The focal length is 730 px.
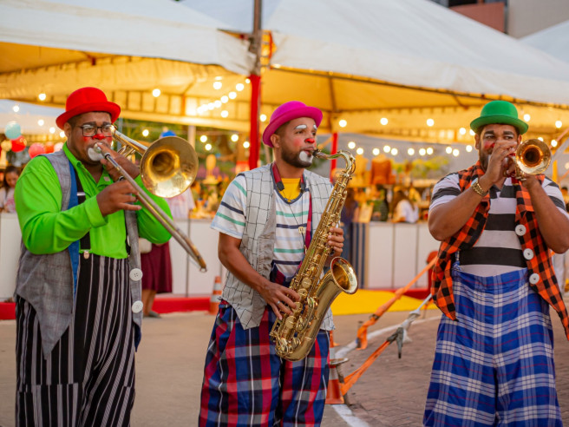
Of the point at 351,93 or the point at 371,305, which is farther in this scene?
the point at 351,93

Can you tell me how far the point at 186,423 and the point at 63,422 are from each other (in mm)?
2269

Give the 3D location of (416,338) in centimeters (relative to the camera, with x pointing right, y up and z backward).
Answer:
(163, -155, -890)

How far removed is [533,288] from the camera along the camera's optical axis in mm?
3410

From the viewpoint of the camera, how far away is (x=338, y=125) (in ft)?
53.8

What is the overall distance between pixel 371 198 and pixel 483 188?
1337 cm

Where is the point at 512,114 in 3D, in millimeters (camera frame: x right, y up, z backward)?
(1121, 489, -3531)

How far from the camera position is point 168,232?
339 centimetres

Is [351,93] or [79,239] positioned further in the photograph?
[351,93]

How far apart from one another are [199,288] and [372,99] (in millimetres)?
6606

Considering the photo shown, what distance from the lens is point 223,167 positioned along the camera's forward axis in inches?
1304

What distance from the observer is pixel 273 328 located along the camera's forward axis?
346cm

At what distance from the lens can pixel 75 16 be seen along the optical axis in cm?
830

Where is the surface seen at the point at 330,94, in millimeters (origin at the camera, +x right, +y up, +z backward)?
(1037, 2663, -16160)

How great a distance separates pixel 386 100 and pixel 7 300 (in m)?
8.94

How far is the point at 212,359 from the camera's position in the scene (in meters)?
3.56

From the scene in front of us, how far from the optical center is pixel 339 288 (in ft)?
11.4

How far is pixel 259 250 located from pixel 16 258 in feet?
23.4

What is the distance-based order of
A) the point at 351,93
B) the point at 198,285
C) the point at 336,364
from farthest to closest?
the point at 351,93 > the point at 198,285 > the point at 336,364

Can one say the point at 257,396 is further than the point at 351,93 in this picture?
No

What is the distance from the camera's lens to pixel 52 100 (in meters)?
14.1

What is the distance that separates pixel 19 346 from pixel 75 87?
29.3 ft

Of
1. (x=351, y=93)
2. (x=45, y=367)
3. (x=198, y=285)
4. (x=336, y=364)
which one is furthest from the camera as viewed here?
(x=351, y=93)
